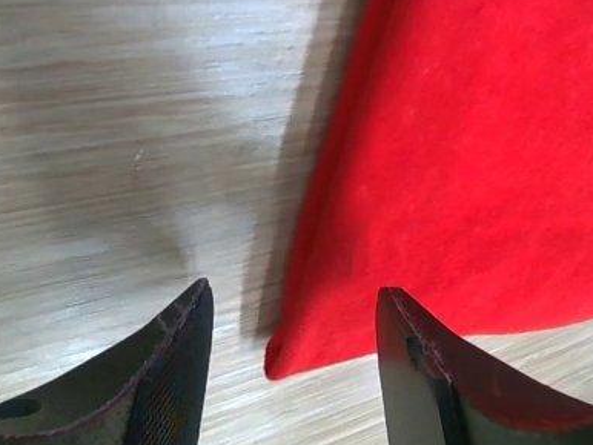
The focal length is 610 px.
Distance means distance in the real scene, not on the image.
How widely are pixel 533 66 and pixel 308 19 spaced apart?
6.7 cm

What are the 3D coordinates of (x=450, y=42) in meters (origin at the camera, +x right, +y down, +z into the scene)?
(0.037, -0.043, 0.143)

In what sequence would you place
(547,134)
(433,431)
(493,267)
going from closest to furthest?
(433,431) → (547,134) → (493,267)

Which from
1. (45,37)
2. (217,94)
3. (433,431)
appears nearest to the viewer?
(433,431)

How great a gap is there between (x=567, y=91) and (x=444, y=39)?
52 millimetres

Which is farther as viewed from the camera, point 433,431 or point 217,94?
point 217,94

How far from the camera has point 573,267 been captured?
0.710 ft

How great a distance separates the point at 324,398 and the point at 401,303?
0.334 ft

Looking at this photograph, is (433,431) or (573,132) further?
(573,132)

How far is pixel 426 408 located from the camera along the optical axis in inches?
3.46

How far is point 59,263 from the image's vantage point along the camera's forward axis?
0.450 feet

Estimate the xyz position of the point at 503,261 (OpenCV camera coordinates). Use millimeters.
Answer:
(69, 13, 198)

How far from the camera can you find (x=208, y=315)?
0.438 ft

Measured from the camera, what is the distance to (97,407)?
2.91 inches

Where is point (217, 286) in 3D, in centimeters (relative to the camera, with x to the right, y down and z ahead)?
(-2.1, 1.7, 16.3)

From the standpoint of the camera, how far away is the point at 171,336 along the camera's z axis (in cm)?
10.5

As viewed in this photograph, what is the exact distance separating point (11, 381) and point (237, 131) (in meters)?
0.082

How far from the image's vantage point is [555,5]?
151 mm

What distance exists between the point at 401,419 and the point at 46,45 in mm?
95

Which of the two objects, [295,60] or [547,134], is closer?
[295,60]

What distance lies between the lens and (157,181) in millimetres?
138

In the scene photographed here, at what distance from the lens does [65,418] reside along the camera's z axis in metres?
0.067
